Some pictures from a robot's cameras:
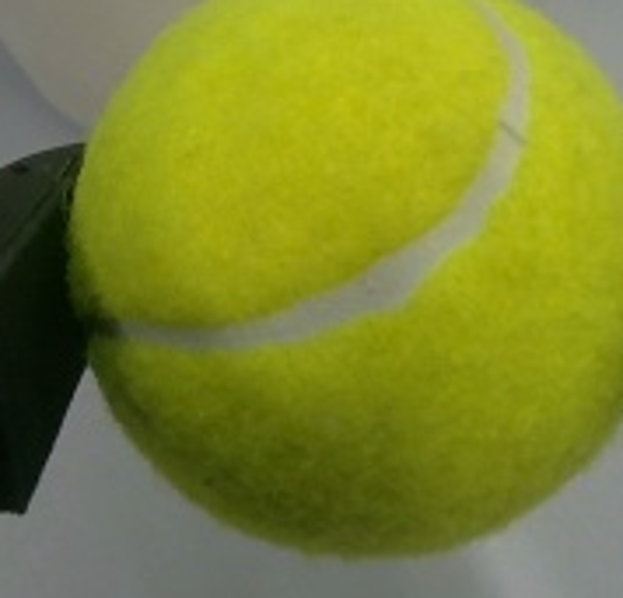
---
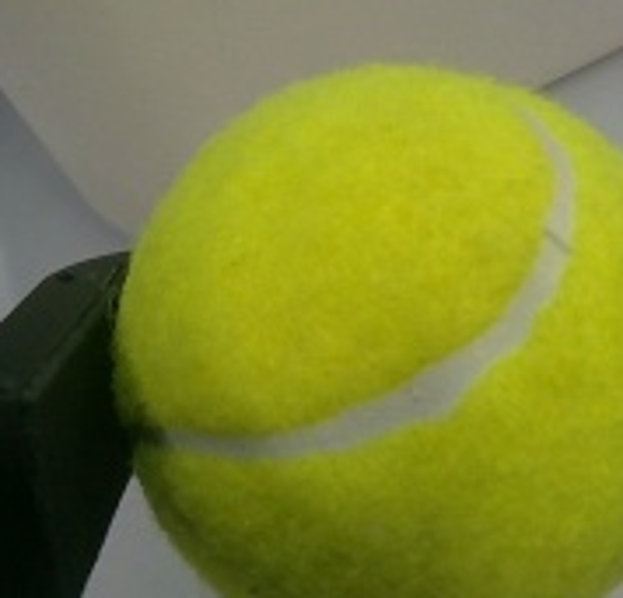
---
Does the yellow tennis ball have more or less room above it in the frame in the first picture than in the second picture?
less
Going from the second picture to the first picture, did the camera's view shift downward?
yes
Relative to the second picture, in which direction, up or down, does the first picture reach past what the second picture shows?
down
